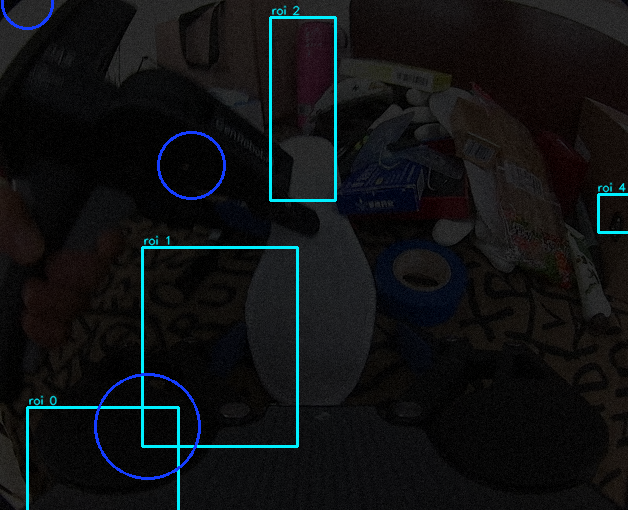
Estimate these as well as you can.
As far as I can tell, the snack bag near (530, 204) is 17.3 cm from the camera.
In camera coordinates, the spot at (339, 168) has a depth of 24.0 cm.
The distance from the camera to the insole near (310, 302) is 14.9 cm.
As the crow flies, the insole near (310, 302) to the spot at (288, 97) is 45.7 cm.
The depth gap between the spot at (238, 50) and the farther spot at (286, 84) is 6.6 cm.
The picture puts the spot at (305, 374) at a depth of 13.0 cm.
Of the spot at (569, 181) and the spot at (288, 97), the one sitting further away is the spot at (288, 97).
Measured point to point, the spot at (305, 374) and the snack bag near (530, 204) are 18.9 cm apart.
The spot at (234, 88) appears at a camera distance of 44.9 cm.
